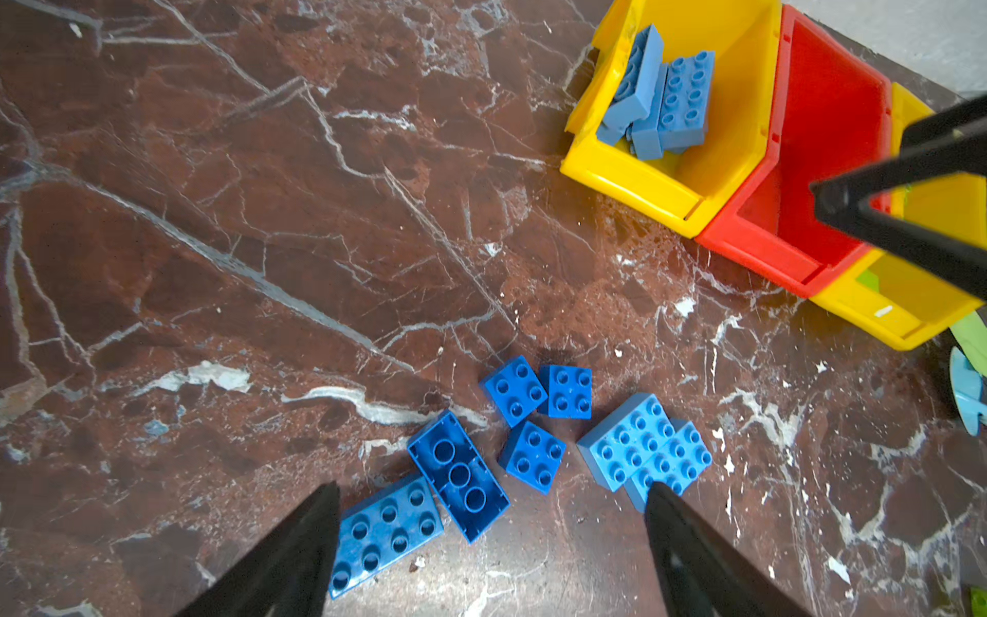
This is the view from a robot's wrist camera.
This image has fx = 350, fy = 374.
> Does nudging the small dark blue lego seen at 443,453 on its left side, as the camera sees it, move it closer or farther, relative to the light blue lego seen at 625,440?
closer
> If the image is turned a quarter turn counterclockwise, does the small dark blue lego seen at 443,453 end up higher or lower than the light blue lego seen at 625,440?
lower
